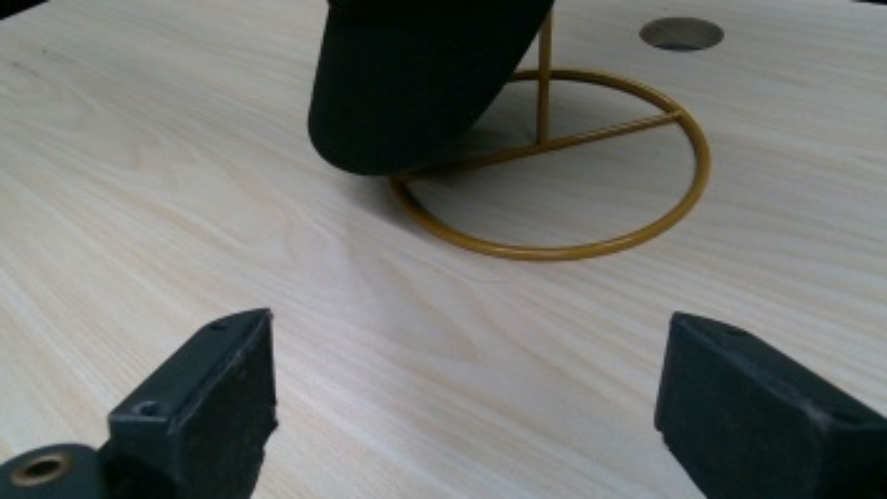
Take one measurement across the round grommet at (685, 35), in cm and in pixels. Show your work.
Real size ≈ 4.9 cm
Edges: (640, 35), (722, 35)
Apparent size = 722 - 640 = 82 px
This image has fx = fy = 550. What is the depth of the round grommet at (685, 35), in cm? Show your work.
Distance = focal length · real size / apparent size = 550 · 4.9 / 82 = 32.9 cm
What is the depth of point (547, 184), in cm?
26.4
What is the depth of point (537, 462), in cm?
17.5
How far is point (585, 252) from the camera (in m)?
0.229
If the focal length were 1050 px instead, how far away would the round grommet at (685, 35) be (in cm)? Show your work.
Distance = focal length · real size / apparent size = 1050 · 4.9 / 82 = 62.7 cm
